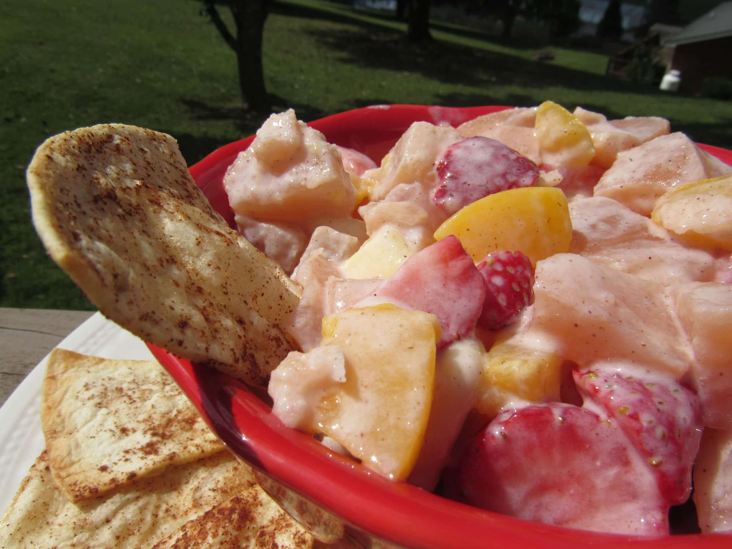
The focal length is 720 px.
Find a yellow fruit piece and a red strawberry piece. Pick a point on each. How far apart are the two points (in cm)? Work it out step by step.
Yellow fruit piece: at (381, 385), depth ≈ 11.3 cm
Red strawberry piece: at (560, 473), depth ≈ 11.4 cm
Offset in the image plane ≈ 3.2 cm
Depth offset = 11.4 − 11.3 = 0.1 cm
Total distance = √(offset in the image plane² + depth offset²) = √(3.2² + 0.1²) = 3.2 cm
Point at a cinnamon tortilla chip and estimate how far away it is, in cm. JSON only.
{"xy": [159, 250], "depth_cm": 12.2}
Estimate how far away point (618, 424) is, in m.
0.12
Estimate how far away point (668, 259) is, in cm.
14.3
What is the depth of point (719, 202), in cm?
14.1
